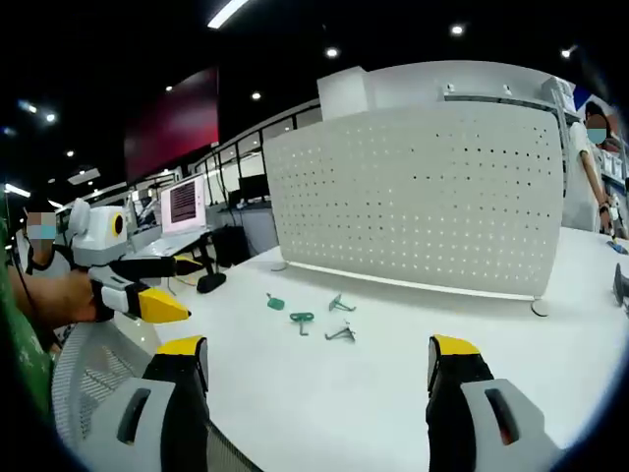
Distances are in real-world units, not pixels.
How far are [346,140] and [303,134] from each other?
0.385 ft

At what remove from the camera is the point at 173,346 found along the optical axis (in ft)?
0.251

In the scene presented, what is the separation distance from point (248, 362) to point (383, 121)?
1.585ft

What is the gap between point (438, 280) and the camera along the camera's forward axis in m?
0.375

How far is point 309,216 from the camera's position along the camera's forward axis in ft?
1.714

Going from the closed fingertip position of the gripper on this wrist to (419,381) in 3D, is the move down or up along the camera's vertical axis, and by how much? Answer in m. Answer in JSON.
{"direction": "down", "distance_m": 0.120}

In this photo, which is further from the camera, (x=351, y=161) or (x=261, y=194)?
(x=261, y=194)

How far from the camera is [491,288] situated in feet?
0.995

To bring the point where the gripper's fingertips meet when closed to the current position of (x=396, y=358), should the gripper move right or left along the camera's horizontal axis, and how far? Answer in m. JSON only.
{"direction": "right", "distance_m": 0.100}

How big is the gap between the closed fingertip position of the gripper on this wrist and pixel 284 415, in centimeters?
16.7

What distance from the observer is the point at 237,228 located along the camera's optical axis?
251.3 centimetres

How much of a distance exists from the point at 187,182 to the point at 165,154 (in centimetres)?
17.1

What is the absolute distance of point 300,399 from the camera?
8.08 inches

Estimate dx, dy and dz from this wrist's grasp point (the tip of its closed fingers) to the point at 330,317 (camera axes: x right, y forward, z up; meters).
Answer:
(0.012, 0.238, -0.080)

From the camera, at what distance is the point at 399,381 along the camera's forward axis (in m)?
0.208

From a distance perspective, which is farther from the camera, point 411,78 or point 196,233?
point 411,78

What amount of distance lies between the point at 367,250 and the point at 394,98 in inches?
107.48

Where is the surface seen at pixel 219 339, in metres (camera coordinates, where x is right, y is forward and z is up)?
(-0.182, 0.324, -0.178)

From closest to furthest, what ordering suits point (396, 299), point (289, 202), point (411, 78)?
point (396, 299) → point (289, 202) → point (411, 78)

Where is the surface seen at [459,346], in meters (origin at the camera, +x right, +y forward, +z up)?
(0.070, 0.076, -0.051)

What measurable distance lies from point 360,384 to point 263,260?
54.5 cm

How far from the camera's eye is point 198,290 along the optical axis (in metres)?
0.498

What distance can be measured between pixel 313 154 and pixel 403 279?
1.145 ft

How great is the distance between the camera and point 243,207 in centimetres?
263.4

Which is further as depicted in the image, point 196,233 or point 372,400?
point 196,233

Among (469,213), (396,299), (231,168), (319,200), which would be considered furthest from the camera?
(231,168)

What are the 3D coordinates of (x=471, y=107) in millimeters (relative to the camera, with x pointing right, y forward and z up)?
(265, 225, 235)
